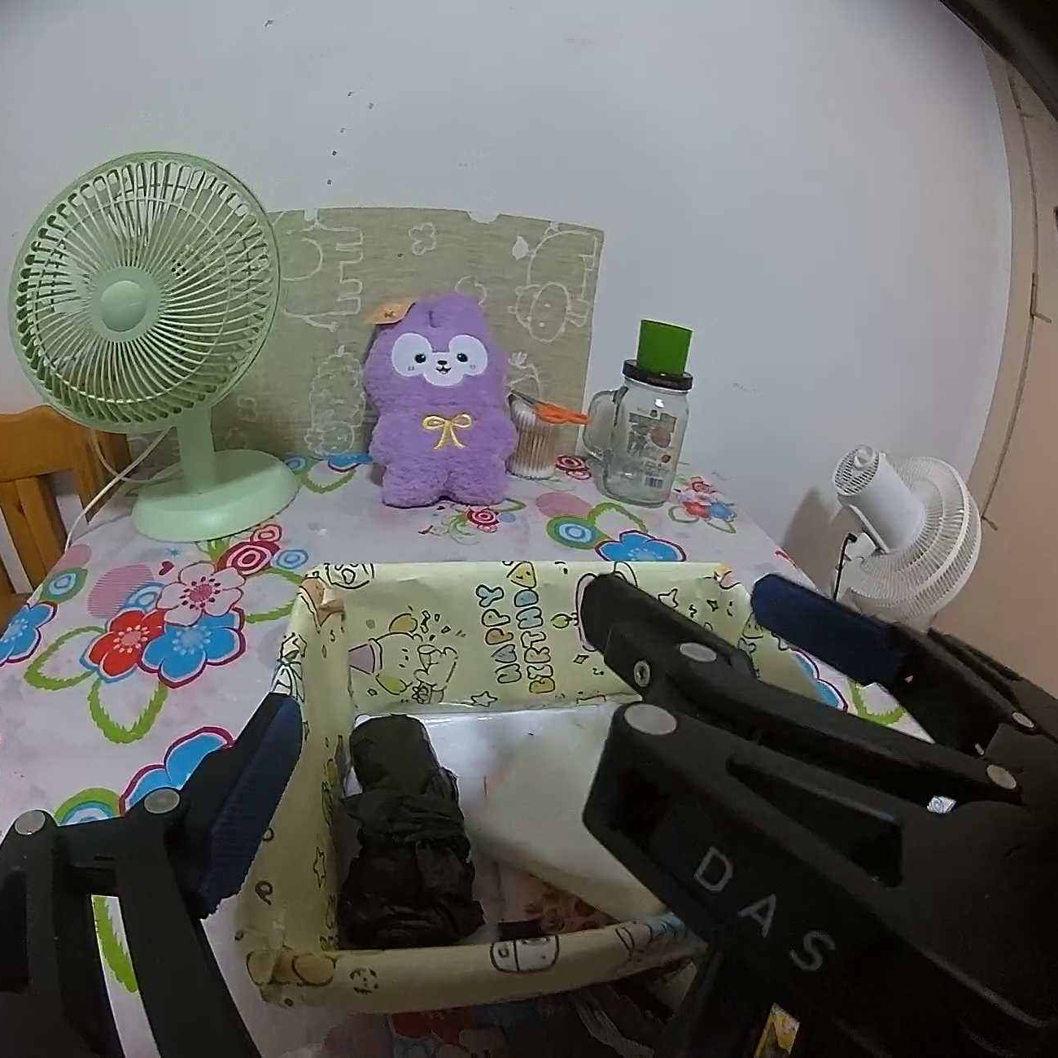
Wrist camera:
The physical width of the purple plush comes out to 0.122 metres.
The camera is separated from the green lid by 0.406 metres.
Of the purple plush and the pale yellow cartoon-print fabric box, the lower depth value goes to the pale yellow cartoon-print fabric box.
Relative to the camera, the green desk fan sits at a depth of 0.237 metres.
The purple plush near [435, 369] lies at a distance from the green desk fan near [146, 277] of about 0.265 metres.
